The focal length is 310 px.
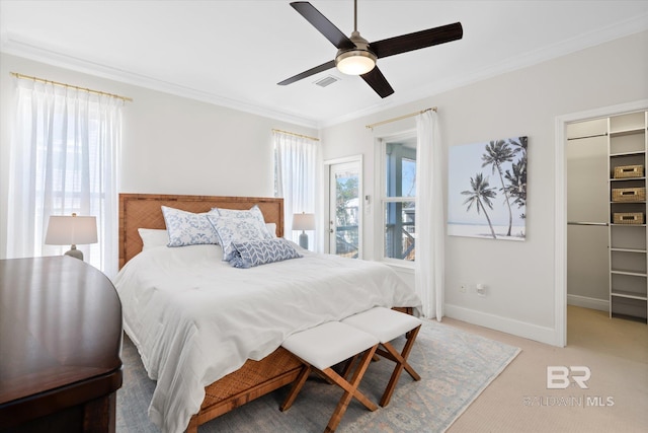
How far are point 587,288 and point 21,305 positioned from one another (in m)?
5.20

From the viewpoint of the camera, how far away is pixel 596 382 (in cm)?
221

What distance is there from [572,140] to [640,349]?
256 centimetres

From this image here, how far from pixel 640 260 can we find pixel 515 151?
2057 mm

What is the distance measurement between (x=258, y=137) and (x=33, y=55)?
2.37 m

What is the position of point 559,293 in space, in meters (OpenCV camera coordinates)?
(2.13, 0.70, 2.81)

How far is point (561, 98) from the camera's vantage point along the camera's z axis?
2812 mm

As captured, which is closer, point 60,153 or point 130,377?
point 130,377

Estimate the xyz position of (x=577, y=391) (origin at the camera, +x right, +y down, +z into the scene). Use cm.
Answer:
(172, 119, 212)

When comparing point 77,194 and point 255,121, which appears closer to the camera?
point 77,194

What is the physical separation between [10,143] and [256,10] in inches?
98.0

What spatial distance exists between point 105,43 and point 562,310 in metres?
4.74

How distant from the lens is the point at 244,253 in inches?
108

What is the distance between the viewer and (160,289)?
2.03m

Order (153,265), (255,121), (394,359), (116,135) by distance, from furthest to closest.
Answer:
(255,121), (116,135), (153,265), (394,359)

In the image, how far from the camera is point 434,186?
3.56 metres

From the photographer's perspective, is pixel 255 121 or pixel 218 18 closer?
pixel 218 18

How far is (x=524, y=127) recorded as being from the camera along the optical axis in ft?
9.89

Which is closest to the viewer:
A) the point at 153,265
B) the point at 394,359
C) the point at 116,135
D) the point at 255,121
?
the point at 394,359

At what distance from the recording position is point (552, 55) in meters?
2.83

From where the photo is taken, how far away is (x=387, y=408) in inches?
75.2

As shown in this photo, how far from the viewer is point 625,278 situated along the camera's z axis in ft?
11.7

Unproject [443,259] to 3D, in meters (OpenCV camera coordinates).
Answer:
(1.37, 0.49, 3.56)
